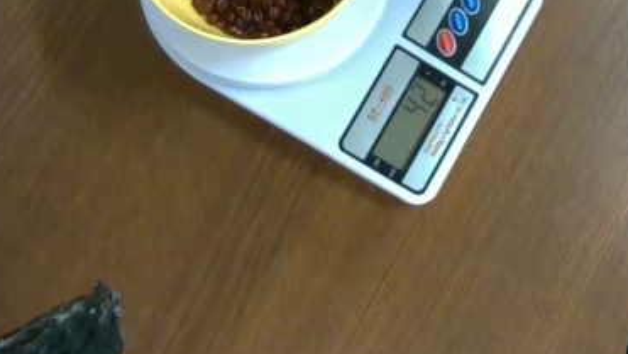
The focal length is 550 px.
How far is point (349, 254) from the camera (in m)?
0.320
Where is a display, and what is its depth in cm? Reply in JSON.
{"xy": [422, 100], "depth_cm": 31.4}
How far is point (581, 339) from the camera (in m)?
0.316
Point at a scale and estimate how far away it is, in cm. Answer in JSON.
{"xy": [376, 90], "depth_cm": 31.0}
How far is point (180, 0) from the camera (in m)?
0.282
